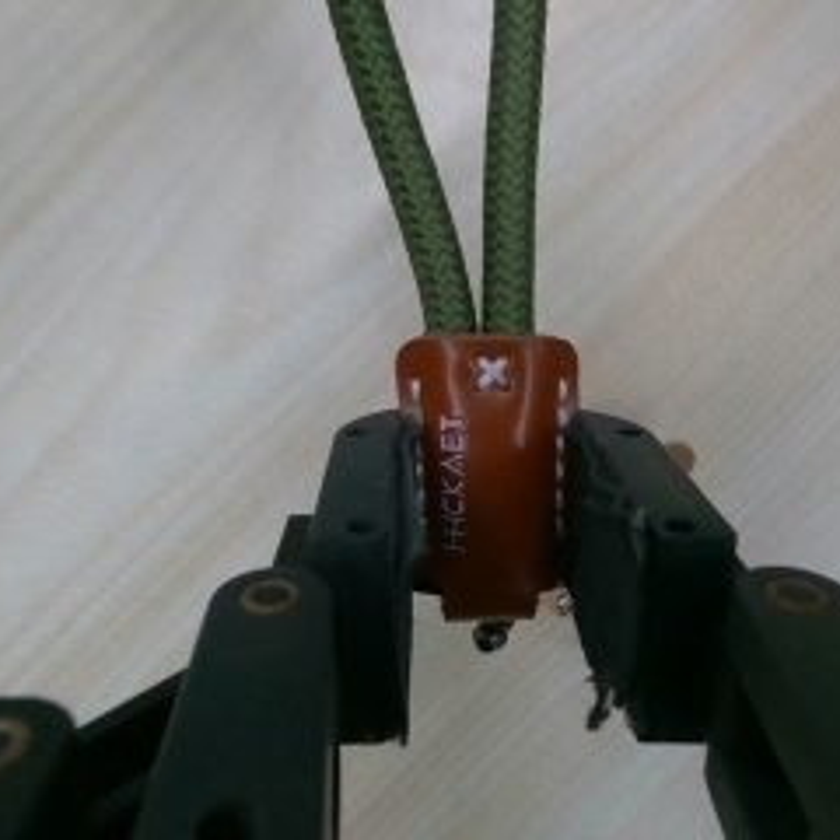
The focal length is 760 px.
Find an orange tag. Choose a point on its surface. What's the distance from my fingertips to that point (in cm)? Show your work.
Where the fingertips would meet: pixel (491, 470), depth ~ 11.4 cm
Orange tag: pixel (484, 386), depth ~ 9.2 cm
Forward = object depth - fingertip depth = 9.2 - 11.4 = -2.2 cm
Right of the fingertips ~ -0.3 cm
Down from the fingertips ~ -1.2 cm
Distance = sqrt(forward**2 + right**2 + down**2) = sqrt((-2.2)**2 + (-0.3)**2 + (-1.2)**2) = 2.5 cm
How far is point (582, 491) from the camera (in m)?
0.091
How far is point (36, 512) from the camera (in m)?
0.165
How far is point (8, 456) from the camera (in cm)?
16.4
